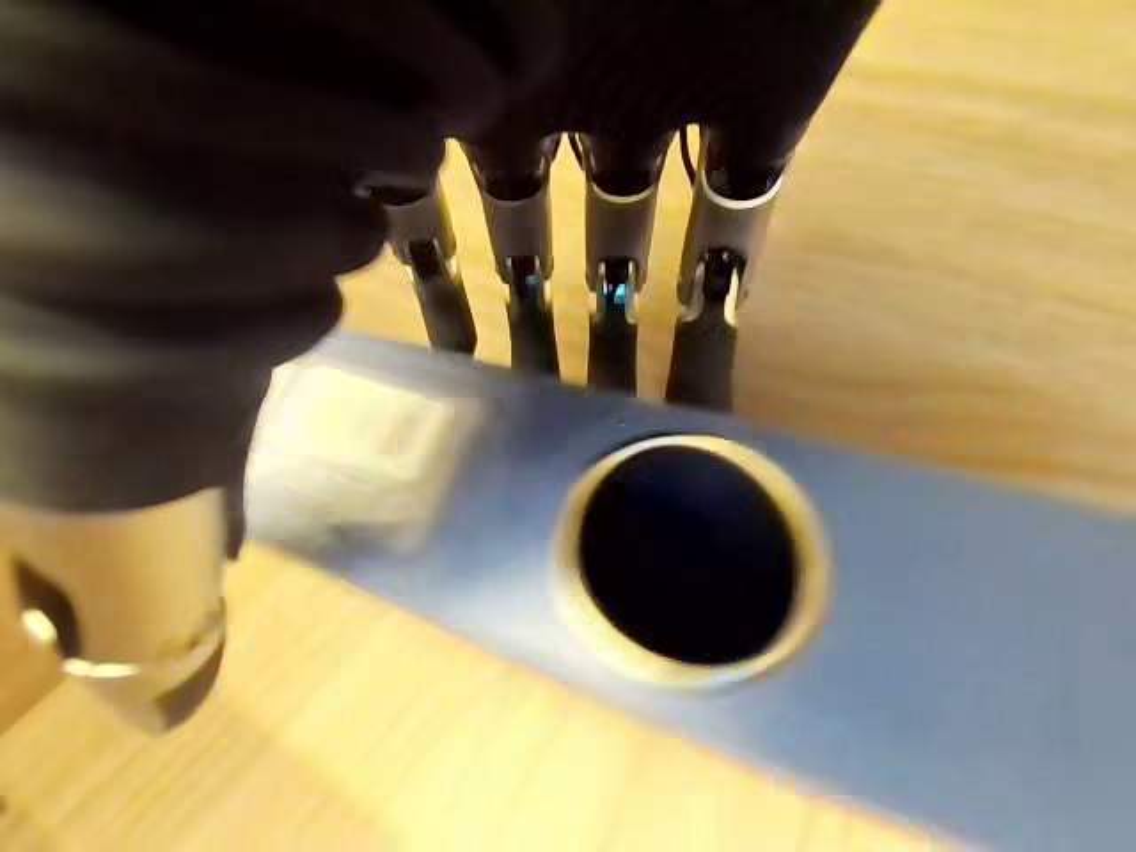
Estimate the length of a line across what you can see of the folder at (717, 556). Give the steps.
Physical span ≈ 5.9 cm
Edge pixels: (674, 726), (750, 427)
Span in pixels = √((750 - 674)² + (726 - 427)²) = 309 px
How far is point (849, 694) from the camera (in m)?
0.097
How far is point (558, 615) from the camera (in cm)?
9.2
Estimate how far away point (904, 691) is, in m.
0.093
